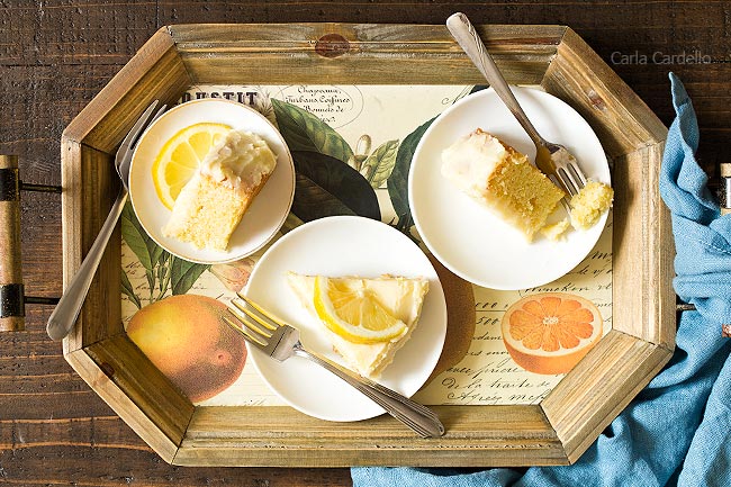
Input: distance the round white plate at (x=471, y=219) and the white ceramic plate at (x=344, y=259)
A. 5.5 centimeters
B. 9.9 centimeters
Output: B.
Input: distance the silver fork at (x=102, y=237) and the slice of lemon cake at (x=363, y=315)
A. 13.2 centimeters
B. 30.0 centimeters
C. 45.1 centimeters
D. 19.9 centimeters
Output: D.
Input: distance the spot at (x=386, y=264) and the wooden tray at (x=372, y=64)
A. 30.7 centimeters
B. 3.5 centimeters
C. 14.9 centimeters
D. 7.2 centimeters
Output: C.
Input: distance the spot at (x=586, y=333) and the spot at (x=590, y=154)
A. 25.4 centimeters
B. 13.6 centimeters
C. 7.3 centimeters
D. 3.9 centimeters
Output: B.
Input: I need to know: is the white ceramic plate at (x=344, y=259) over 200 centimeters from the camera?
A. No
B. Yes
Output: A.
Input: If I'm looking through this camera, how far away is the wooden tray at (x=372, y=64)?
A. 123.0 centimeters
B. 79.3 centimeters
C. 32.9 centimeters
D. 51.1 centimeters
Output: B.
